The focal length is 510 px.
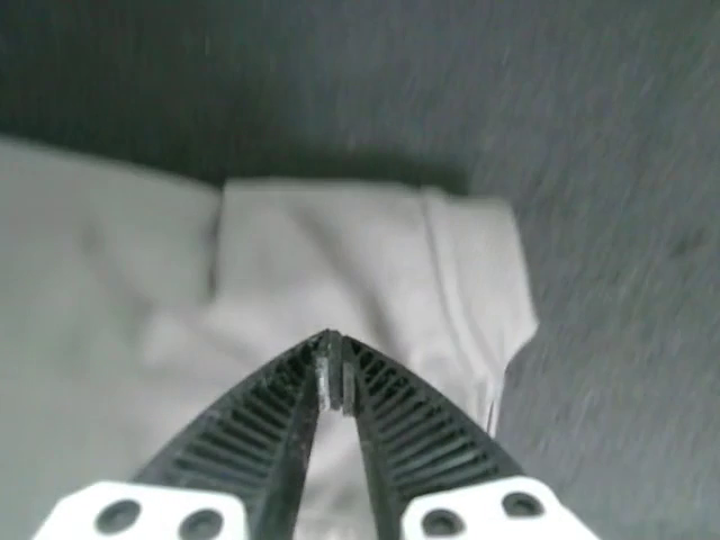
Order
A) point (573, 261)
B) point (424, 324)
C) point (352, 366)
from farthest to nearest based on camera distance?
point (573, 261) → point (424, 324) → point (352, 366)

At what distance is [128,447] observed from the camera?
154 millimetres

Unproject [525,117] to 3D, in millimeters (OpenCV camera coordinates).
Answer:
(59, -50, 175)

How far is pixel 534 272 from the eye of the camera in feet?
0.603

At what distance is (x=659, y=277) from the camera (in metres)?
0.184

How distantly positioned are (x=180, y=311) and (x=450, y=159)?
0.334ft

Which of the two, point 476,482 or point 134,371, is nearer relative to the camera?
point 476,482

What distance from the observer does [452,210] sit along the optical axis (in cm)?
16.4

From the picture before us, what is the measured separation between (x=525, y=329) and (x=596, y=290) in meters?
0.030

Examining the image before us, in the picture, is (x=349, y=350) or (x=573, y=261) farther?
(x=573, y=261)

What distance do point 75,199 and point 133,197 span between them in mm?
19

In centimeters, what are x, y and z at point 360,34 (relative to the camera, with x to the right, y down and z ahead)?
(0.2, -7.6, 17.1)

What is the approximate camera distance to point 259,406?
0.089 m

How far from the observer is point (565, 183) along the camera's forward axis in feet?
0.588

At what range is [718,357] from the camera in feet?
0.621

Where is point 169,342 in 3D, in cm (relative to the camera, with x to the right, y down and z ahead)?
(-5.4, 2.3, 15.0)

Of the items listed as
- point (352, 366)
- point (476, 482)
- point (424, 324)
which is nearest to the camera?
point (476, 482)

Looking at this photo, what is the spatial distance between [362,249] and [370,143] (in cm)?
4.9

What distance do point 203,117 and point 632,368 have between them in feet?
0.584

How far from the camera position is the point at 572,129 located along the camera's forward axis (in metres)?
0.176

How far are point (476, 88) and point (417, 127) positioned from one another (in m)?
0.023

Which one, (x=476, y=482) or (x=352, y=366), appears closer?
(x=476, y=482)

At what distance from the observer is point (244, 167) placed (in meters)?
0.176
